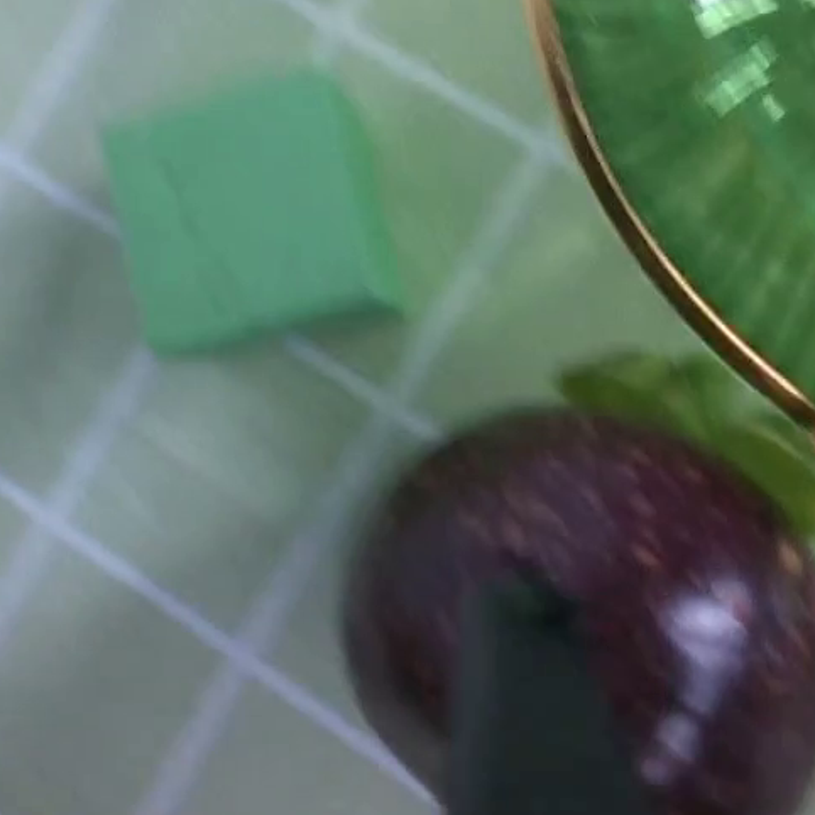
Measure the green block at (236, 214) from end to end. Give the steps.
Physical size ≈ 3.9 cm
Edges: (122, 241), (376, 183)
Apparent size = √((376 - 122)² + (241 - 183)²) = 261 px
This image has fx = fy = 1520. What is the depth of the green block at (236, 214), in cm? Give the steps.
Distance = focal length × physical size / apparent size = 1520 × 3.9 / 261 = 22.7 cm
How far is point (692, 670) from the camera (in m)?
0.179
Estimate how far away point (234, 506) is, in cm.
25.7
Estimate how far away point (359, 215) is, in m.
0.215
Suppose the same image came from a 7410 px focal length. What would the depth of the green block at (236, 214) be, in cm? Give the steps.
Distance = focal length × physical size / apparent size = 7410 × 3.9 / 261 = 110.7 cm
